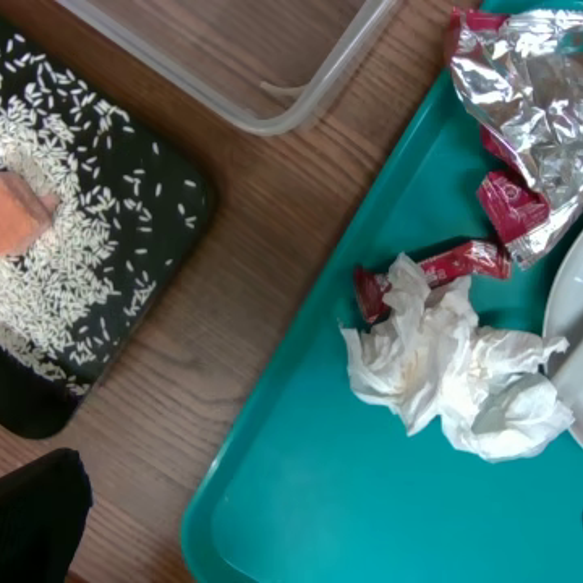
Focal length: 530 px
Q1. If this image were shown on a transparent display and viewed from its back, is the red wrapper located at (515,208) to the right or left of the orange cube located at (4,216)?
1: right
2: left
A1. 2: left

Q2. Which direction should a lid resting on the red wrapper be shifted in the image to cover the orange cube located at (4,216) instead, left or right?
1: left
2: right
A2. 1: left

